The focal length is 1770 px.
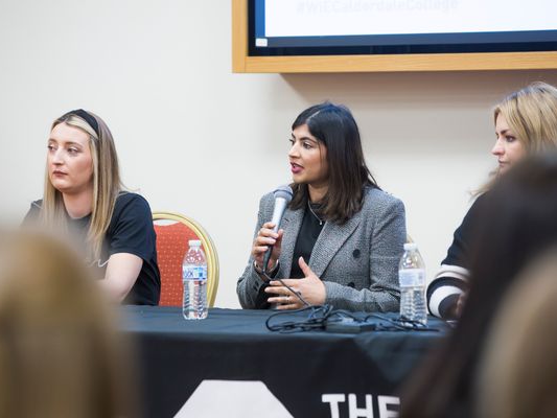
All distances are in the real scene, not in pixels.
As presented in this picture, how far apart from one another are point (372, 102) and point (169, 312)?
3009 mm

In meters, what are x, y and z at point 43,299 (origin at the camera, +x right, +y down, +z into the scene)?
(-0.18, 0.07, 1.34)

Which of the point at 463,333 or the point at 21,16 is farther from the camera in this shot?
the point at 21,16

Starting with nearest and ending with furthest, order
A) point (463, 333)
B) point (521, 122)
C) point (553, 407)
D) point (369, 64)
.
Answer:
point (553, 407), point (463, 333), point (521, 122), point (369, 64)

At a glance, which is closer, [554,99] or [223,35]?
[554,99]

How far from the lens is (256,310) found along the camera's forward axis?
198 inches

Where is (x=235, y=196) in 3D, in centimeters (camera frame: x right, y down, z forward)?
(-19, -5, 801)

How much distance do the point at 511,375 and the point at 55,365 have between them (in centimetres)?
34

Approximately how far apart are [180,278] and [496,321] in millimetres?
4673

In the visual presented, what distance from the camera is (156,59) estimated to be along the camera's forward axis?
8.10 meters

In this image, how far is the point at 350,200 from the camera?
5.85 meters

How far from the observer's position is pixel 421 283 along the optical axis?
488 cm

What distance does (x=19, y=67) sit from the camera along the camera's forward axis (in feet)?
27.4

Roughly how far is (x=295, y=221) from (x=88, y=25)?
261cm

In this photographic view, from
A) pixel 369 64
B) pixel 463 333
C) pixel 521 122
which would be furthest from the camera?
pixel 369 64

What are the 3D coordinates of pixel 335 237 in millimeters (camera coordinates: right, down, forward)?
(187, 93, 5744)

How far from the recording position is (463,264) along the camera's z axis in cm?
512

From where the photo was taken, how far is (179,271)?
6.32 metres

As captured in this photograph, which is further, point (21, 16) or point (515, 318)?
point (21, 16)

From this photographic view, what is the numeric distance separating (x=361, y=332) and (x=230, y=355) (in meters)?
0.31

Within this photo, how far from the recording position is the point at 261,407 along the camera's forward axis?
4.12m

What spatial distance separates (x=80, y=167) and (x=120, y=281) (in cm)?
51

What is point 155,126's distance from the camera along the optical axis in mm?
8110
